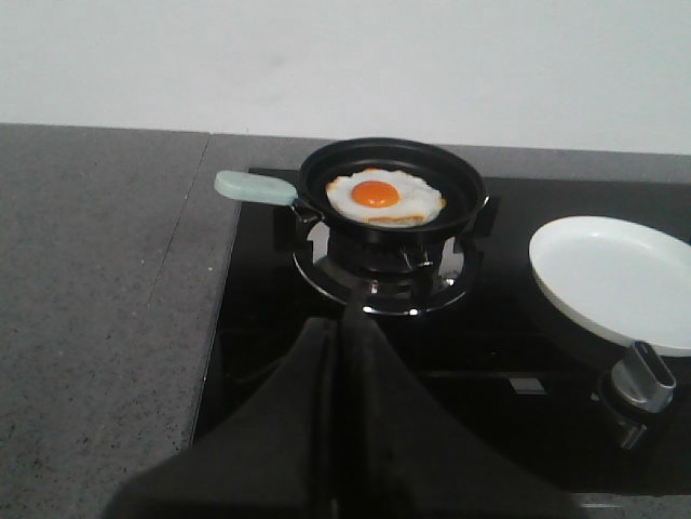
the surface at x=333, y=148–the fried egg seen at x=385, y=197 distance: 8.4 cm
distance camera to the fried egg seen at x=385, y=197: 46.2 cm
the surface at x=43, y=407 depth (from camera): 35.8 cm
